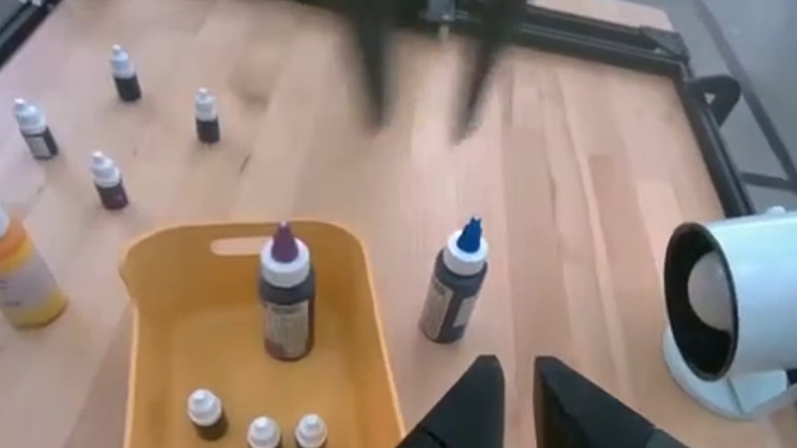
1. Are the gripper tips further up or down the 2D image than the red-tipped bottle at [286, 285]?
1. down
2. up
1. down
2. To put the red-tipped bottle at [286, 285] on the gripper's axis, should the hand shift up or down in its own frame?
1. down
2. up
1. down
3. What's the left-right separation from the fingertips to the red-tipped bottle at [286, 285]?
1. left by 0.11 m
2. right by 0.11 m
1. left by 0.11 m
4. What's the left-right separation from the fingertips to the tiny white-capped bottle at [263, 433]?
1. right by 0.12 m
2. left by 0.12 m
2. left by 0.12 m
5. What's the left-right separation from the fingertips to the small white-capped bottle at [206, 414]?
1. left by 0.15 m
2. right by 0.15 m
1. left by 0.15 m
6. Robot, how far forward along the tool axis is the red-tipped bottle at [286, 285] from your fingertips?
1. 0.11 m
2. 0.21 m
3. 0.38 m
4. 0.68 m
2. 0.21 m
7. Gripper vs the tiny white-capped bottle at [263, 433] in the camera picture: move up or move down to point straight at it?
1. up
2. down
2. down
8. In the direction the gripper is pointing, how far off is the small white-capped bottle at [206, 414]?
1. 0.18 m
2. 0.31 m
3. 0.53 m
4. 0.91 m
1. 0.18 m
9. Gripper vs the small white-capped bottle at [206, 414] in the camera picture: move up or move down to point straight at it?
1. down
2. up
1. down
